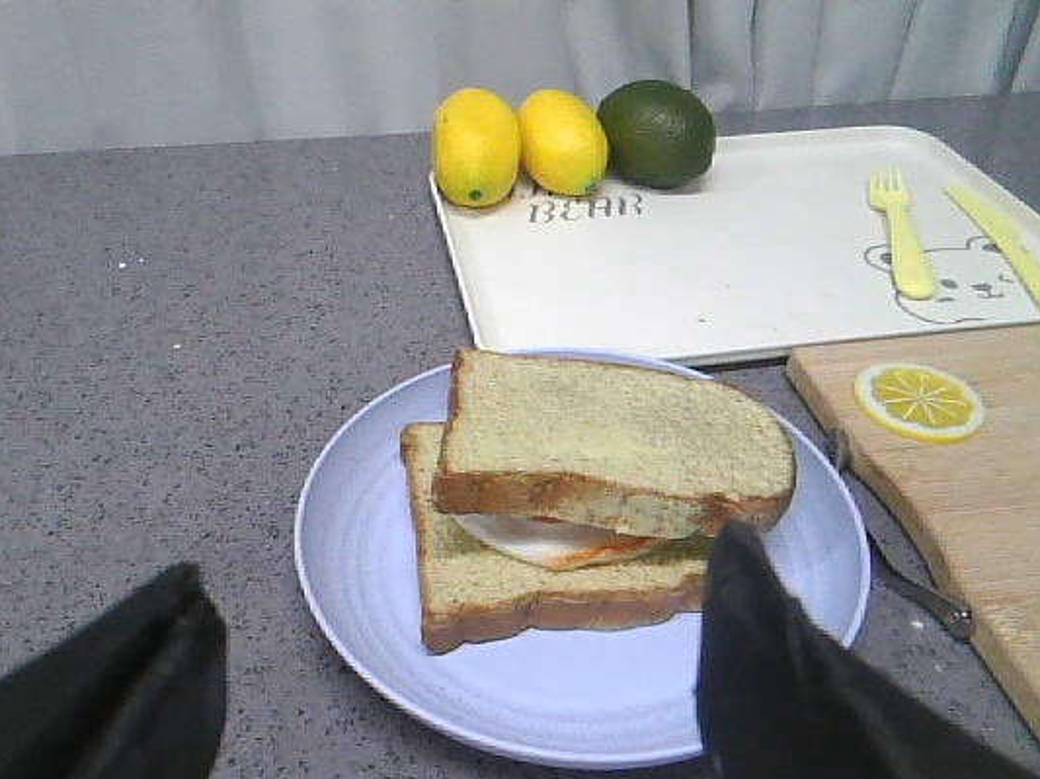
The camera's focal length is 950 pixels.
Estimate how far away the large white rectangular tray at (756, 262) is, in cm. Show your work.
Physical size ~ 37.7 cm
Opposite edges: (461, 286), (1030, 208)
Apparent size = sqrt((1030 - 461)**2 + (286 - 208)**2) = 574 px
Depth = focal length * physical size / apparent size = 950 * 37.7 / 574 = 62.4 cm
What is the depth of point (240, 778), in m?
0.33
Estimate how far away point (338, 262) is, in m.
0.60
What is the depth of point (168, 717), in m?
0.09
